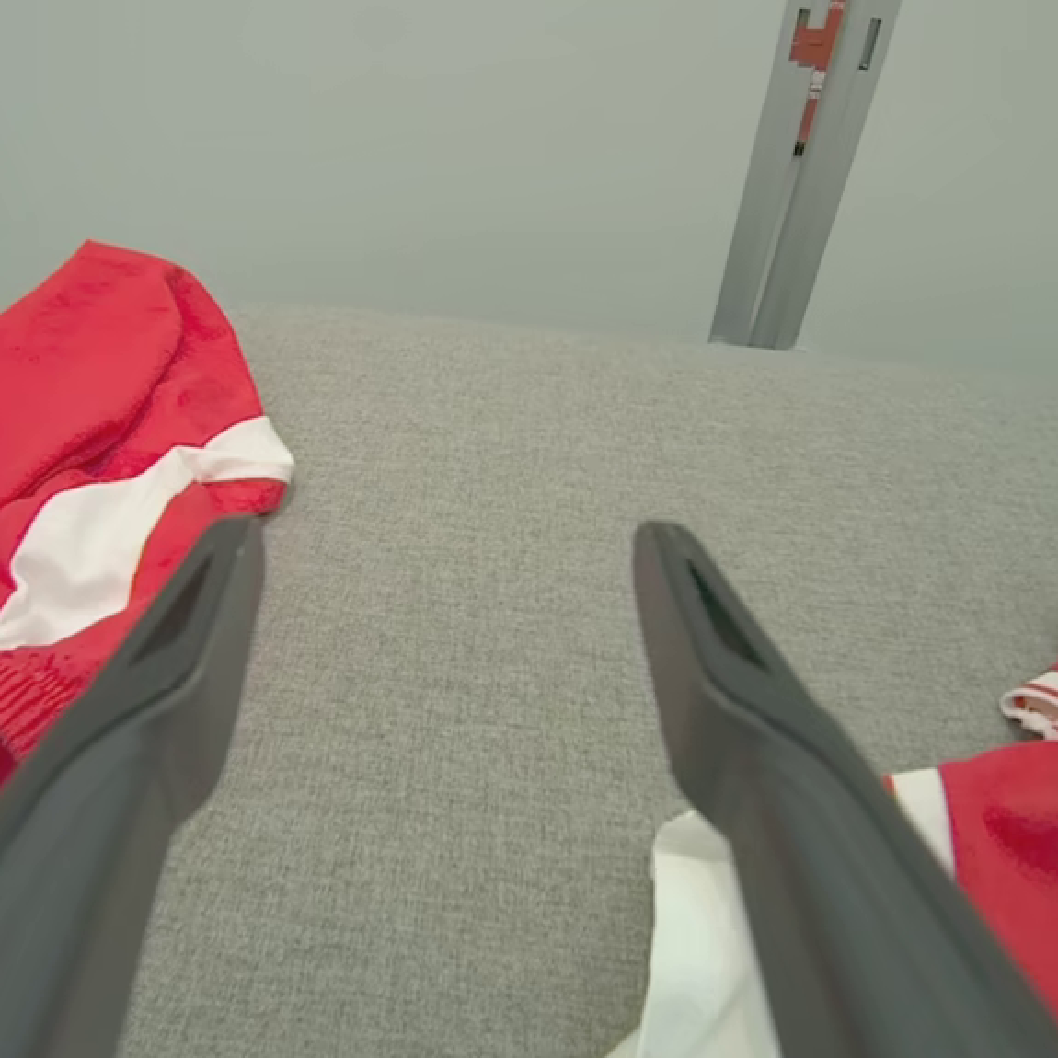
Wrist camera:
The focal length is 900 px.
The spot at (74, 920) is 13 cm above the table.
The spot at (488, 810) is 0 cm above the table.
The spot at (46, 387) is 3 cm above the table.
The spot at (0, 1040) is 13 cm above the table.
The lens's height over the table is 19 cm.
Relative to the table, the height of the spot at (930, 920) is 13 cm.
